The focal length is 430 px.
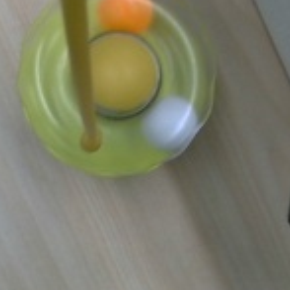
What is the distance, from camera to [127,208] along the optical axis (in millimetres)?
234

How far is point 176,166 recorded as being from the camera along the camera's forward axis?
9.39 inches

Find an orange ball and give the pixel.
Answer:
[125,7]

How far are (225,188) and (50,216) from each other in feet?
0.318

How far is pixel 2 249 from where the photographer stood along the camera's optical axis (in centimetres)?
22.4

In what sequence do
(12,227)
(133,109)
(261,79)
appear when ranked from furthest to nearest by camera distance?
(261,79) → (12,227) → (133,109)

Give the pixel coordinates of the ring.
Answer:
(119, 89)

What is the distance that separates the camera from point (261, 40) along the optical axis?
246 millimetres

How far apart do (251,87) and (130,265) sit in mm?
118

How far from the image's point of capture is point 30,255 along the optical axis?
0.226 m

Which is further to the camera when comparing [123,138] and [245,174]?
[245,174]

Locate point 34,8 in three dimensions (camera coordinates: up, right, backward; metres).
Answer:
(0.075, -0.061, -0.228)

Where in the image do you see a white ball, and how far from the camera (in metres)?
(168,123), 0.174 metres

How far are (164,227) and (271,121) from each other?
0.083 metres

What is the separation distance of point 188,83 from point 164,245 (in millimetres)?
102

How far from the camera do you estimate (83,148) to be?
0.566ft

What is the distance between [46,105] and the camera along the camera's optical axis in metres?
0.168

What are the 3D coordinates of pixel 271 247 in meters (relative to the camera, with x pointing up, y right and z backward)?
(-0.056, 0.068, -0.246)

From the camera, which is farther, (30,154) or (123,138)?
(30,154)

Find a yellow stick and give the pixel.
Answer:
(75, 16)

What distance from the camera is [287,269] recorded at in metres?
0.248
